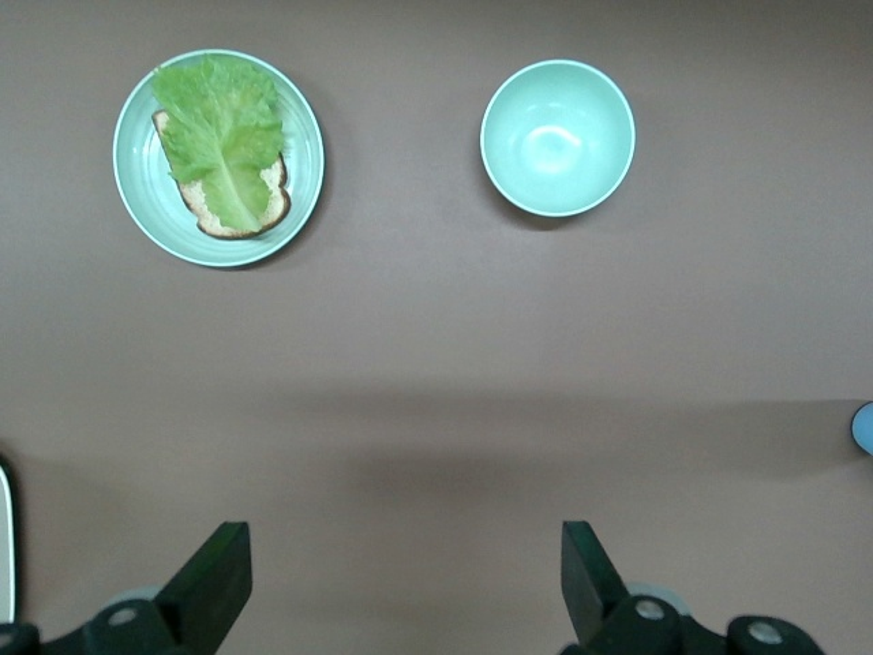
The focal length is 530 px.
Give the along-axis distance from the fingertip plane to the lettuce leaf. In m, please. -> 0.33
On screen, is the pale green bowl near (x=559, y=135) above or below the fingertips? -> above
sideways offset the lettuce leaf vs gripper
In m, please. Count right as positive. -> -0.19
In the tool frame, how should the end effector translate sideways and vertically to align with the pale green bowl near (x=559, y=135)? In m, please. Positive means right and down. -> +0.12, -0.22
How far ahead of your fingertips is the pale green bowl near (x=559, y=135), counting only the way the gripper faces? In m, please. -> 0.36
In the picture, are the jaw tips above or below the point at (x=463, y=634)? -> above
